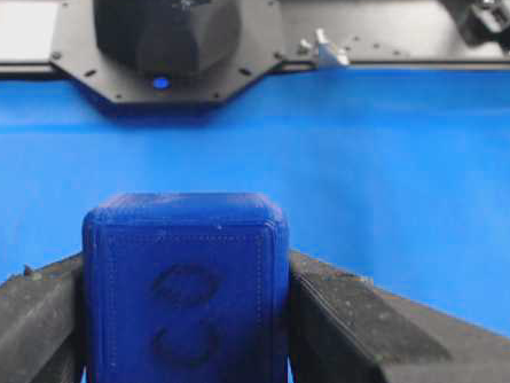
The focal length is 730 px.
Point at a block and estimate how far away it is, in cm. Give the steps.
Location: (185, 303)
Edge pixels: (84, 304), (286, 302)
Span in the image = √((286 − 84)² + (304 − 302)²) = 202 px
True span ≈ 3.6 cm
Depth = focal length × true span / span in the image = 730 × 3.6 / 202 = 13.0 cm
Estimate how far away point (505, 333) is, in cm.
47.5
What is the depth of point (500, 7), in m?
0.688
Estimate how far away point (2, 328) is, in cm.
10.8
